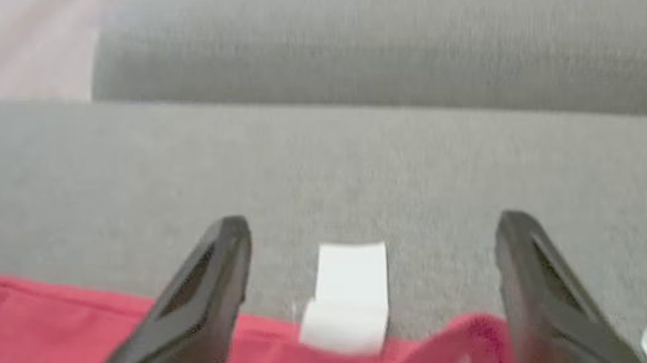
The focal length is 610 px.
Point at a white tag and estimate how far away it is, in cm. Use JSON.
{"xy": [348, 306], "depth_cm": 20.6}
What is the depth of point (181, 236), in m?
0.24
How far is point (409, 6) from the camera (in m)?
0.46
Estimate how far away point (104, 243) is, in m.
0.24
